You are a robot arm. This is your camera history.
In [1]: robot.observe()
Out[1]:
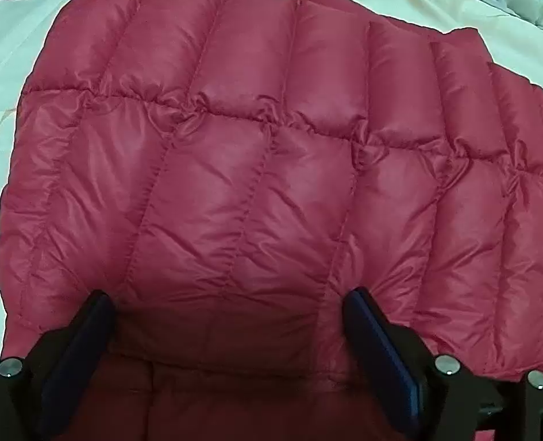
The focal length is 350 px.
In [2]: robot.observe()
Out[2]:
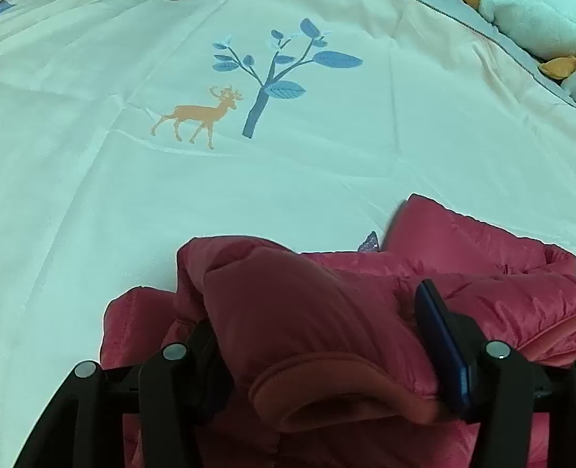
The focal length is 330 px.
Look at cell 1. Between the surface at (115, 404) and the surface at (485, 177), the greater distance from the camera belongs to the surface at (485, 177).
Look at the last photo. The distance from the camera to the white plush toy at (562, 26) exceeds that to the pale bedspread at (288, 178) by 0.11 meters.
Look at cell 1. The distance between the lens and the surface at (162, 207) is 0.11 meters.
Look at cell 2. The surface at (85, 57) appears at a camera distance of 0.25 meters.
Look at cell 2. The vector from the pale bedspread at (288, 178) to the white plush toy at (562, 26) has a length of 0.62 meters.
